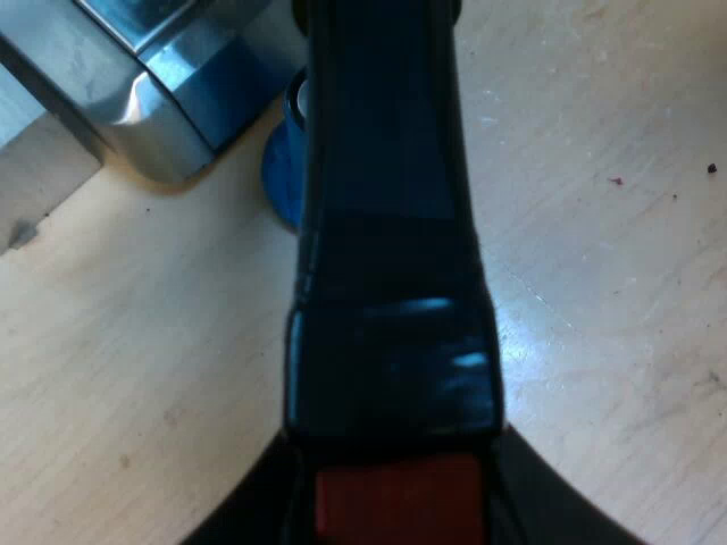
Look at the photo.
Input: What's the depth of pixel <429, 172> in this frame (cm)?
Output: About 9.2 cm.
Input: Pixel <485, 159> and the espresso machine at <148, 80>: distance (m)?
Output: About 0.129 m.
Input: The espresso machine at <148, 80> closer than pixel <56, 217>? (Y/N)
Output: Y.
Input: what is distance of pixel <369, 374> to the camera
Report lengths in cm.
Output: About 8.3 cm.
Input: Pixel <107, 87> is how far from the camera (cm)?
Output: About 21.4 cm.
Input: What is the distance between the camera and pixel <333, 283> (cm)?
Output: About 8.6 cm.
